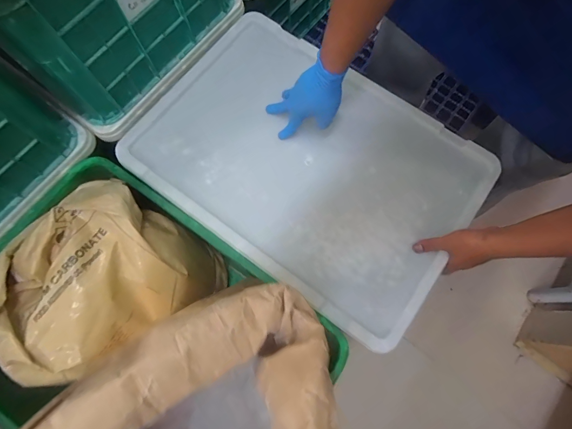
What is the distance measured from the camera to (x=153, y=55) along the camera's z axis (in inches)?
24.91

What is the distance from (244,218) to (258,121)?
8.02 inches

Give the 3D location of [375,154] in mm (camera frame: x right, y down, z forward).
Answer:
(175, -116, 630)

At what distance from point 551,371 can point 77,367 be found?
120.2 centimetres

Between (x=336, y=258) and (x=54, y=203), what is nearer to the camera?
(x=336, y=258)

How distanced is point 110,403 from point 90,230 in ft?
1.332

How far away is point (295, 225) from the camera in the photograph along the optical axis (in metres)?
0.607

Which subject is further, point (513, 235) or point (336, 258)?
point (336, 258)

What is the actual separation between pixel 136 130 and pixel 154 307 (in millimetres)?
338

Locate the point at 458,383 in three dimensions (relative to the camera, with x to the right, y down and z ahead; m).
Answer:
(0.525, 0.515, 0.967)

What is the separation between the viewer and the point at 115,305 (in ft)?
1.794

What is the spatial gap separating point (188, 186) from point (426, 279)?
0.461 meters

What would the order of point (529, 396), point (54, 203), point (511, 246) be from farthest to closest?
1. point (529, 396)
2. point (54, 203)
3. point (511, 246)

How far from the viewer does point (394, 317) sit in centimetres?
53.1

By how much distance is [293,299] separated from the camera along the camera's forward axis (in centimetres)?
25.0

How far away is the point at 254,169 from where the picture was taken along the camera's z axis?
2.084 feet

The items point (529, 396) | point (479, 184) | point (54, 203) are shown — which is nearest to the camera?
point (479, 184)

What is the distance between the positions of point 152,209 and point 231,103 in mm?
269

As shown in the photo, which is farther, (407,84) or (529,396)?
(529,396)

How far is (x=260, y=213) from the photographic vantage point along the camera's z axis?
2.013 feet

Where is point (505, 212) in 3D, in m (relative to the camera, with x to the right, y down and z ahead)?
(0.685, -0.007, 0.988)

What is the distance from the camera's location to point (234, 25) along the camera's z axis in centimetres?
70.9

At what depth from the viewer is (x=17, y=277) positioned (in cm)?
57.5
